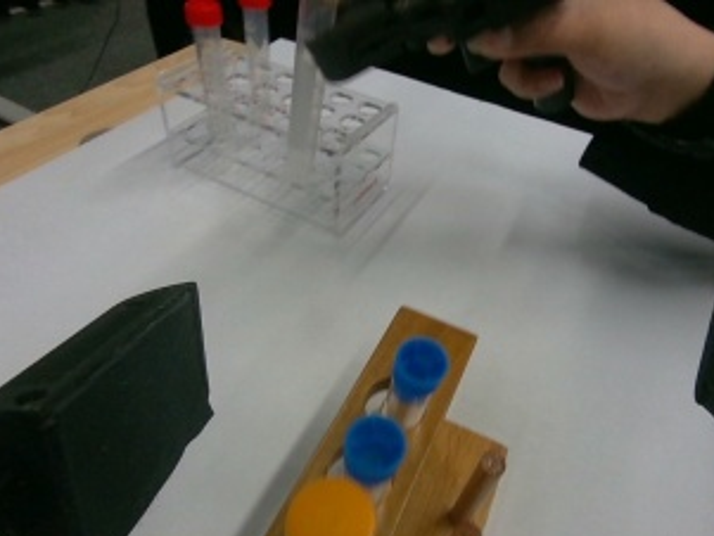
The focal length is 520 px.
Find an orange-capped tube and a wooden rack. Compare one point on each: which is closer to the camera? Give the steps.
Orange-capped tube: pixel (330, 508), depth: about 11.8 cm
Wooden rack: pixel (435, 503), depth: about 23.3 cm
Compare the depths: 11.8 < 23.3
Answer: orange-capped tube
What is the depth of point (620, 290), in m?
0.371
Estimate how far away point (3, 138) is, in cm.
44.2
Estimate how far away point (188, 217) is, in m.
0.370
